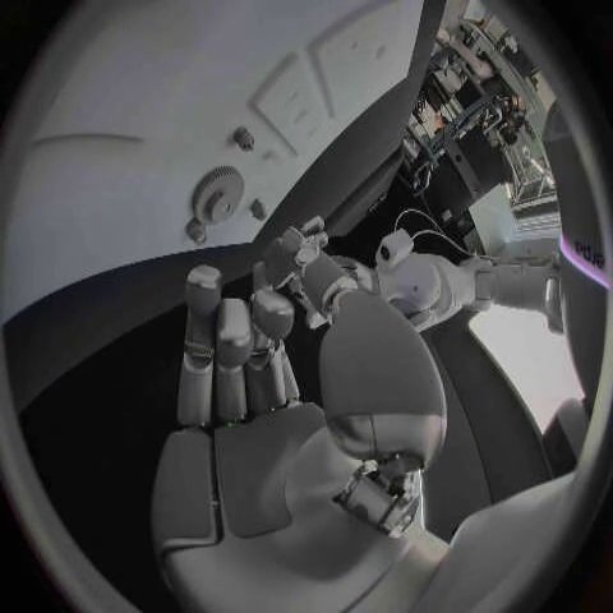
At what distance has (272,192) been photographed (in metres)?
0.25

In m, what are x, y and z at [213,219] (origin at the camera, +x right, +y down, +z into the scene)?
(-0.093, -0.074, 0.161)

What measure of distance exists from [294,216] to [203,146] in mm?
335

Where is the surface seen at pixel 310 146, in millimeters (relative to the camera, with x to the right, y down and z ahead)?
(14, -182, 206)

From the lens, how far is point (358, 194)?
0.84m

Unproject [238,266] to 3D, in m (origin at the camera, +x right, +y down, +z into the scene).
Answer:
(-0.157, -0.079, 0.408)

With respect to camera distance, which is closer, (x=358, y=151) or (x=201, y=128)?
(x=201, y=128)

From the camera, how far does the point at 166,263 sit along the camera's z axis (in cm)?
18.7

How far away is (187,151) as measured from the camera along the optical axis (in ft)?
0.32

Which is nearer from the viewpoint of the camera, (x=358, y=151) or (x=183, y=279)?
(x=183, y=279)

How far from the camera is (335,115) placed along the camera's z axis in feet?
0.57

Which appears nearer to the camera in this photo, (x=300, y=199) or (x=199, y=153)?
(x=199, y=153)

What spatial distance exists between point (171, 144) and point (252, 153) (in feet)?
0.29

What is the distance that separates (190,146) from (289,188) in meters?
0.20

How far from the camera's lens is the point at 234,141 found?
0.407 ft

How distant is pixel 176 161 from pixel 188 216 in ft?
0.21

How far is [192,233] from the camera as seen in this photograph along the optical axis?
16.3 centimetres

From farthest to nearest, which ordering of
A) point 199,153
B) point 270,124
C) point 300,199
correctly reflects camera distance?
point 300,199 > point 270,124 > point 199,153

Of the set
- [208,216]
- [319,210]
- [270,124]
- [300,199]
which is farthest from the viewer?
[319,210]

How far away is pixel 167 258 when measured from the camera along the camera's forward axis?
0.18m

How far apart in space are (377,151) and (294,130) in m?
0.40

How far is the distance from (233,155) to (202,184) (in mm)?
38

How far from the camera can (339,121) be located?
0.626 feet
